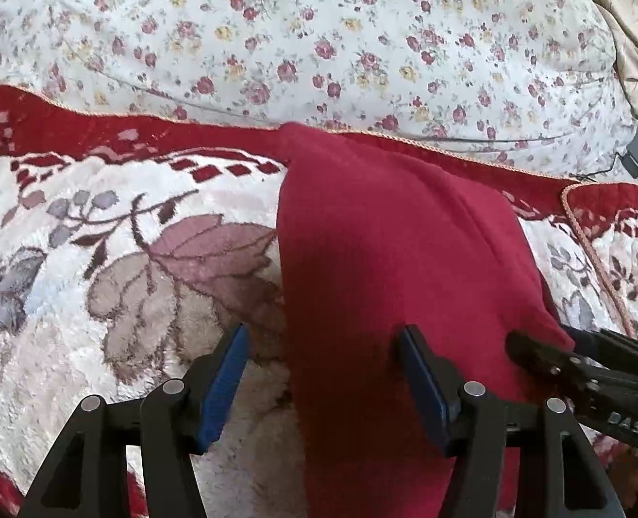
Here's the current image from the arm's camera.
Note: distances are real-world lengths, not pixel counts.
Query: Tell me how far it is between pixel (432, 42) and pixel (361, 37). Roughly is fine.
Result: Roughly 12 cm.
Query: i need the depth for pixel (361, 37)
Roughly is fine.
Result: Roughly 32 cm.
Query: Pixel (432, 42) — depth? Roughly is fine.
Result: 34 cm.
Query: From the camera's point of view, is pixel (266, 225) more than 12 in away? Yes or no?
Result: no
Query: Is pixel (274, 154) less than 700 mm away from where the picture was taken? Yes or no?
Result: yes
